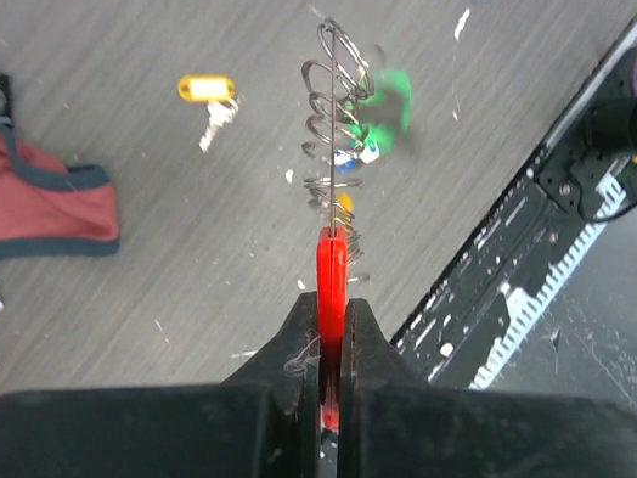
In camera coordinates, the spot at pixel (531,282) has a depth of 20.9 inches.
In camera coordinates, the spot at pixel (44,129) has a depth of 15.8 inches.
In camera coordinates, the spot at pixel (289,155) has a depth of 17.8 inches.
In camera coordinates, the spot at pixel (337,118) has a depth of 18.0 inches.
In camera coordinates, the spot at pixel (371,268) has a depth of 19.1 inches.
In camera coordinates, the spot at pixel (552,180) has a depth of 20.3 inches.
